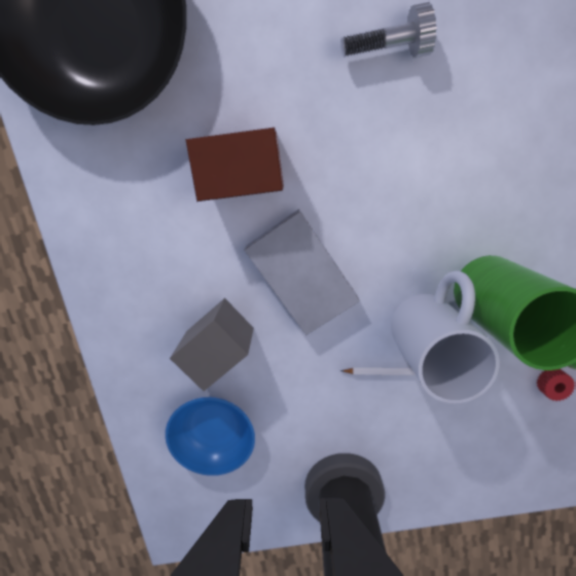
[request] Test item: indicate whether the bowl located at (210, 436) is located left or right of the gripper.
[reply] Left.
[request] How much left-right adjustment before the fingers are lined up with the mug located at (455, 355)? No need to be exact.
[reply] Right: 16 centimetres.
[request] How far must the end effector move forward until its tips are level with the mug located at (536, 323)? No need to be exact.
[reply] 25 centimetres.
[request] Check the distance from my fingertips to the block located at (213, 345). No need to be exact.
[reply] 25 centimetres.
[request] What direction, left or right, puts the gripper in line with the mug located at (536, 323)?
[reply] Right.
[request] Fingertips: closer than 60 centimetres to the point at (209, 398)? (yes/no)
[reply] Yes.
